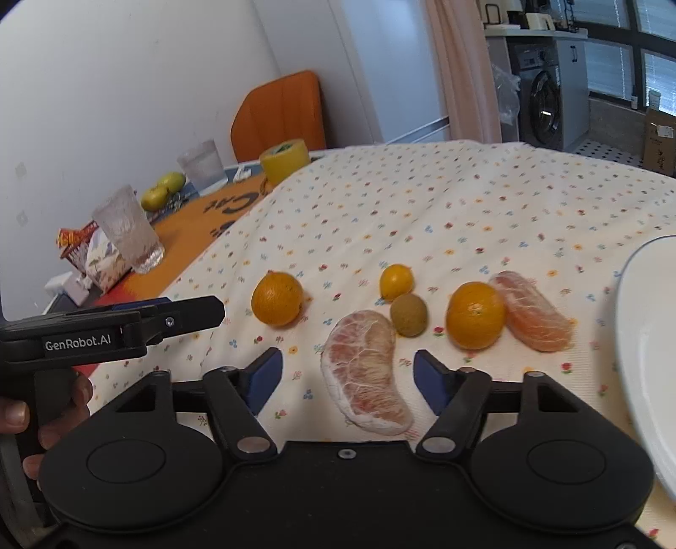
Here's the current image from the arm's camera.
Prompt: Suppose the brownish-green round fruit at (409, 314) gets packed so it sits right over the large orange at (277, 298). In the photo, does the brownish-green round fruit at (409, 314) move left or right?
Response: left

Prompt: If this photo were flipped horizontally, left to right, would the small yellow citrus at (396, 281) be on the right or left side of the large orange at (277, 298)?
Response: left

